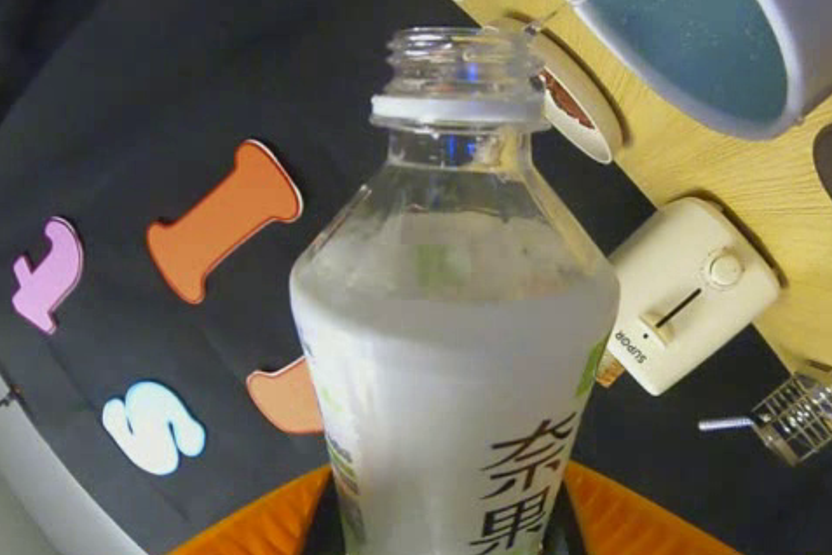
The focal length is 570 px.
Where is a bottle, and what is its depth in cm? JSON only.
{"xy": [449, 278], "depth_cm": 8.7}
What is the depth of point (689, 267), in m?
0.420
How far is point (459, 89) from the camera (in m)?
0.092
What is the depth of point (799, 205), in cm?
32.6
